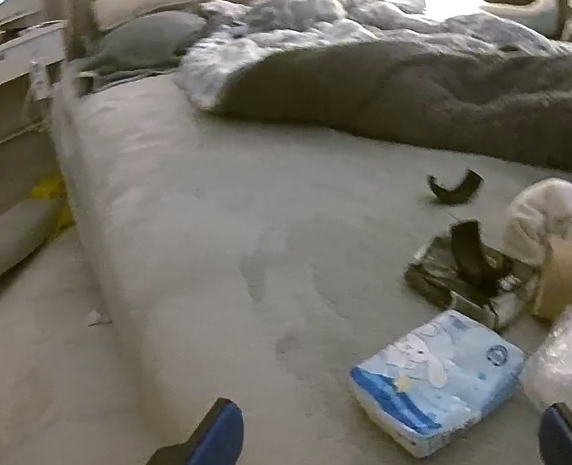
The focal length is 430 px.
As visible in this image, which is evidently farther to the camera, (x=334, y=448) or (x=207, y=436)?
(x=334, y=448)

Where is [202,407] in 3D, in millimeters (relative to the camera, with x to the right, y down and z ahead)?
(-52, 98, 231)

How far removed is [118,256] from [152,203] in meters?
0.065

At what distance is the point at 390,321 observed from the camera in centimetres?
24.1

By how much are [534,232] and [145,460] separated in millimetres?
670

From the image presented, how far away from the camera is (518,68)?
51.0 cm

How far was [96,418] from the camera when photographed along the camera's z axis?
2.304 feet

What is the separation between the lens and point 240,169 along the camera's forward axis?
0.453m

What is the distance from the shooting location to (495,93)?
1.616ft

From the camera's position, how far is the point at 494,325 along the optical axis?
22.0 cm

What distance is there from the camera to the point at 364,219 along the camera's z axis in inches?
13.40

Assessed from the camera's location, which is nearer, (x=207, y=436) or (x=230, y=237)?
(x=207, y=436)

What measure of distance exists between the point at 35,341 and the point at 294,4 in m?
1.321

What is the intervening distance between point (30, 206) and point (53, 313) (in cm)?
54.3

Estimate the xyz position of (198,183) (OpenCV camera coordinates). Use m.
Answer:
(-0.092, -0.051, 0.440)

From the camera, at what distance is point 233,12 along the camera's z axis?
140.0 centimetres

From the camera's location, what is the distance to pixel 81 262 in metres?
1.145

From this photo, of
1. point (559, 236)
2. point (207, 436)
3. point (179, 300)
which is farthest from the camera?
point (179, 300)

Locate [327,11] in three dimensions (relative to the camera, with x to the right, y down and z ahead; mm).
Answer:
(109, -826, 1448)

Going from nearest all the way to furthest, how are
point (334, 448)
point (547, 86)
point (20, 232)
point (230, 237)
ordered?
1. point (334, 448)
2. point (230, 237)
3. point (547, 86)
4. point (20, 232)

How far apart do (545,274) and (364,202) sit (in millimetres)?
179

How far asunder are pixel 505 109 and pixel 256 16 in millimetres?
1262

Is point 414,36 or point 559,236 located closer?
point 559,236
